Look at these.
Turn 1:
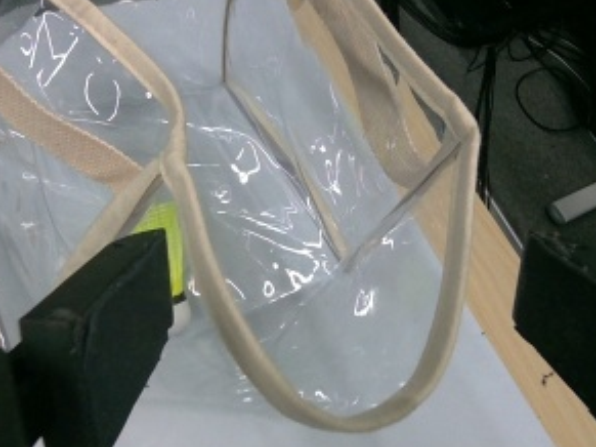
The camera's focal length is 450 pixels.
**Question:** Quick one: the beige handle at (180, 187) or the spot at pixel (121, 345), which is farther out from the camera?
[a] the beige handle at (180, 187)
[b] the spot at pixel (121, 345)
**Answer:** a

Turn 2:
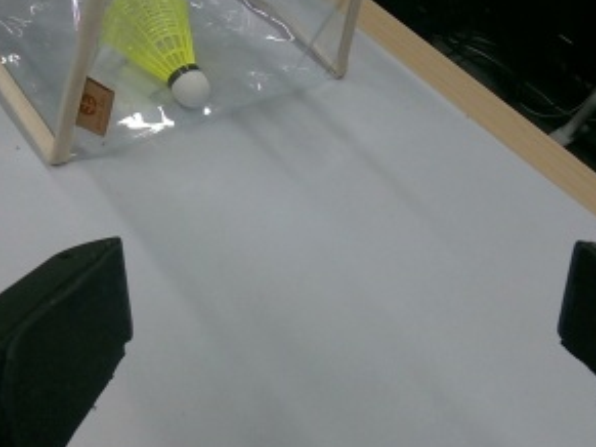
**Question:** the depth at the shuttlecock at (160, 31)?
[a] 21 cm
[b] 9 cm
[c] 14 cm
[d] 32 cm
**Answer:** d

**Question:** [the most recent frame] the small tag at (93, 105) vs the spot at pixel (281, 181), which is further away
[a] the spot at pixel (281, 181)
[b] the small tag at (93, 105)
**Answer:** a

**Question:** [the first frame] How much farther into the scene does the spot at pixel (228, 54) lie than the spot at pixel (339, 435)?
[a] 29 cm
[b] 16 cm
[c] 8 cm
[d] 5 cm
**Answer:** c

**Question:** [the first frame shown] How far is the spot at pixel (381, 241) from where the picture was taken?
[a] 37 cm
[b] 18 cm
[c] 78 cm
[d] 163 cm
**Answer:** a

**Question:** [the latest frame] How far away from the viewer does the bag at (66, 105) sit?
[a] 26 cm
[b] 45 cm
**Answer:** a

